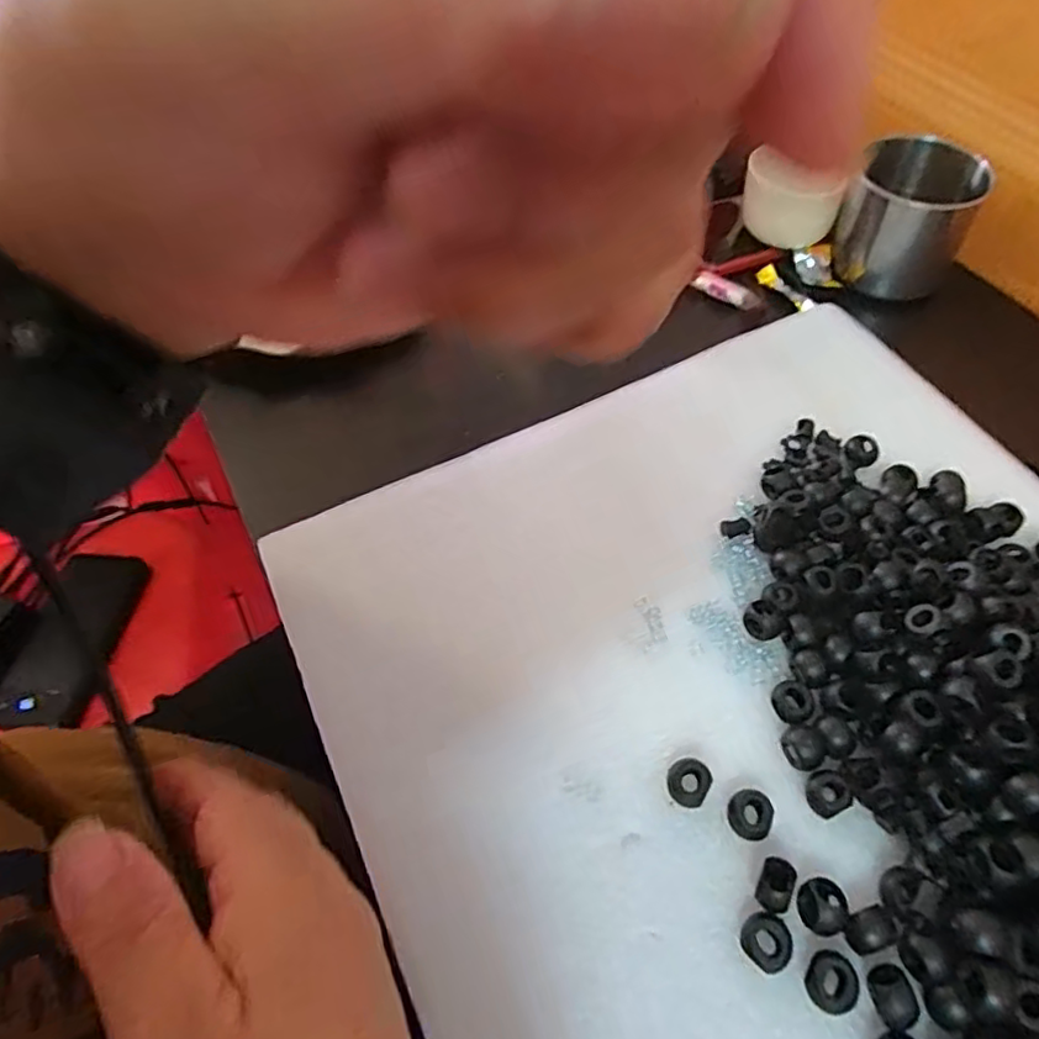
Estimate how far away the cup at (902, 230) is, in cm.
47.2
